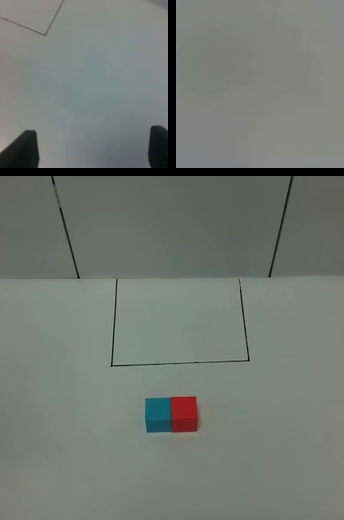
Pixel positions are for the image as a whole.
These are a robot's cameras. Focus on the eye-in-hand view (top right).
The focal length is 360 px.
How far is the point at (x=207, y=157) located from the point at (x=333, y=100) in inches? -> about 6.1 inches
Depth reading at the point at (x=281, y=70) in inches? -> about 16.8 inches
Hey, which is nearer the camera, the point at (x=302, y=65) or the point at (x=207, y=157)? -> the point at (x=207, y=157)
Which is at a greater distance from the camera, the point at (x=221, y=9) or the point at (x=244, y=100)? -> the point at (x=221, y=9)
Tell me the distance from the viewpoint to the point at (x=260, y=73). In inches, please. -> about 16.6 inches
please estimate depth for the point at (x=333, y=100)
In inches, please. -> about 16.1 inches
